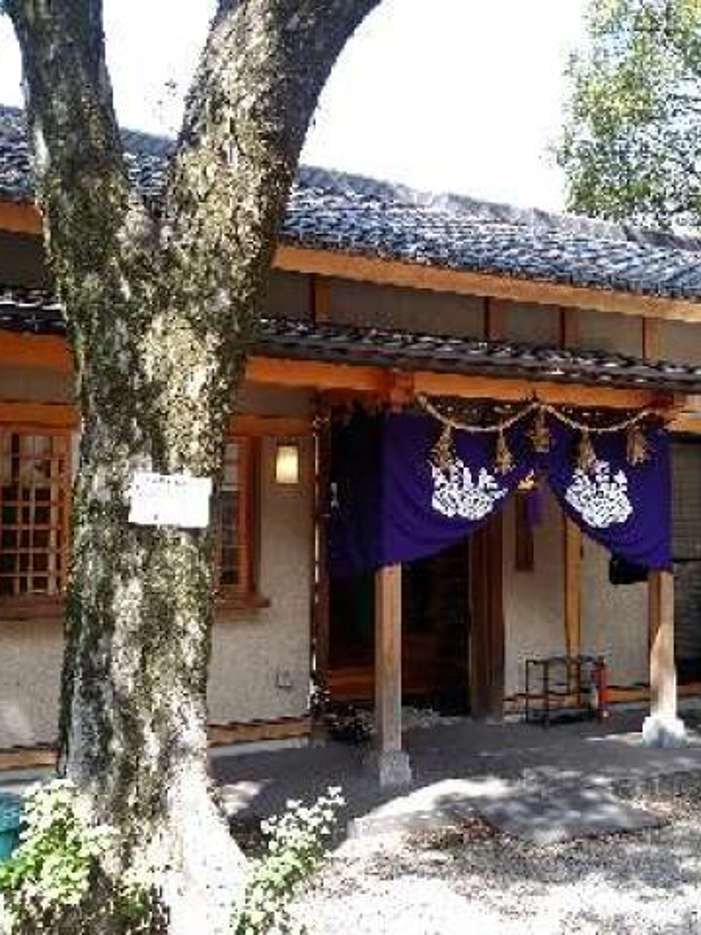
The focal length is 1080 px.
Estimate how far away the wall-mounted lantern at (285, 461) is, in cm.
870.3
